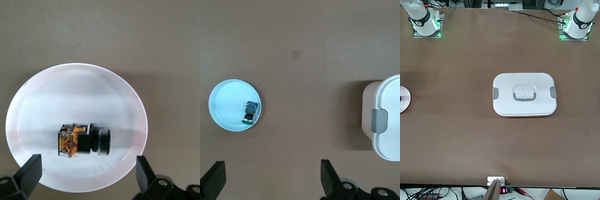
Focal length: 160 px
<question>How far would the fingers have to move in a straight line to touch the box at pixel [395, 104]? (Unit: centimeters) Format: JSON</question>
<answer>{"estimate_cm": 39.2}</answer>
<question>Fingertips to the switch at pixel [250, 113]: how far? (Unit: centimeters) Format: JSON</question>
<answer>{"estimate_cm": 39.8}</answer>
